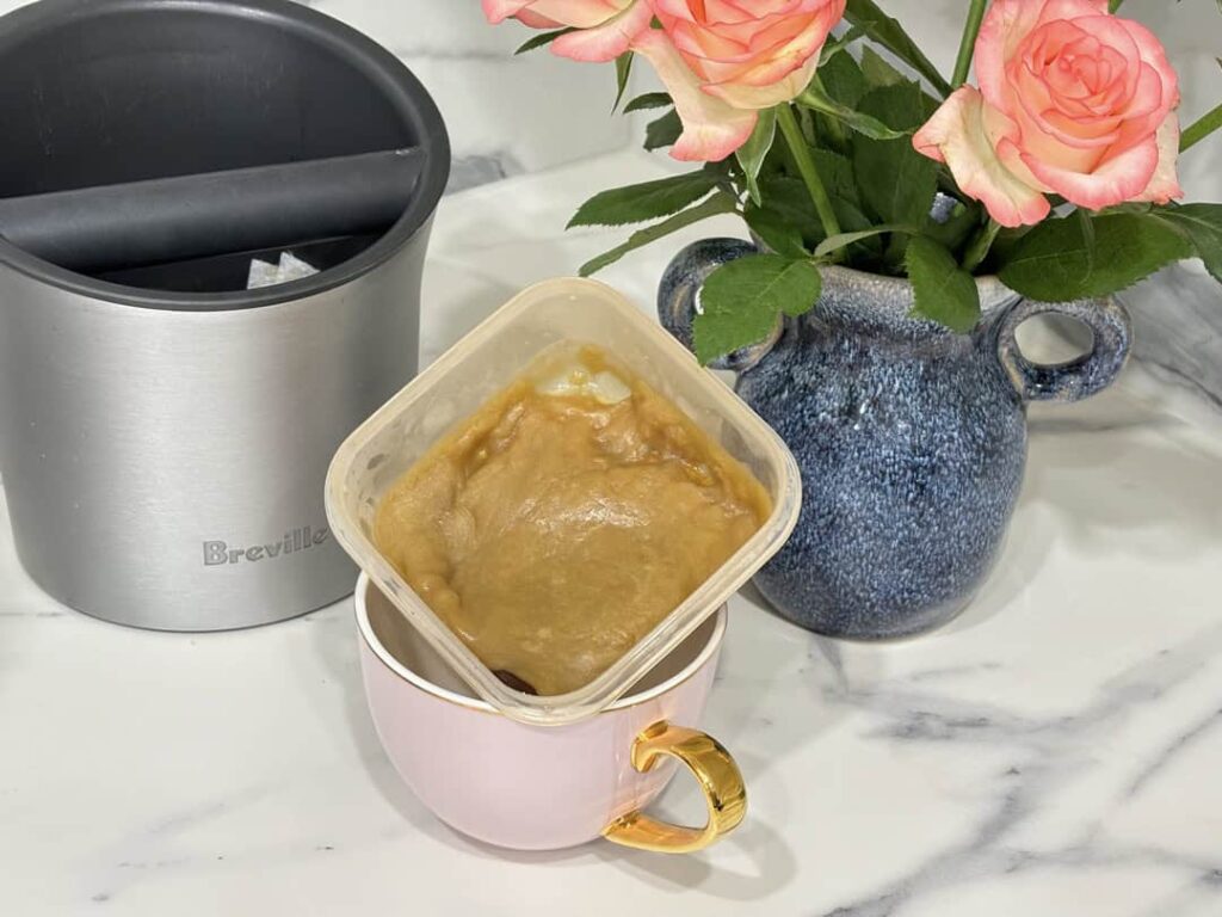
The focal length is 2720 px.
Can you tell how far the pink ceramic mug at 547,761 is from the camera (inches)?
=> 28.6 inches or so.
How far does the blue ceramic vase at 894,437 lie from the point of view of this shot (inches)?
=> 31.2 inches or so.
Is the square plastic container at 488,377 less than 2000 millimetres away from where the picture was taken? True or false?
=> True.
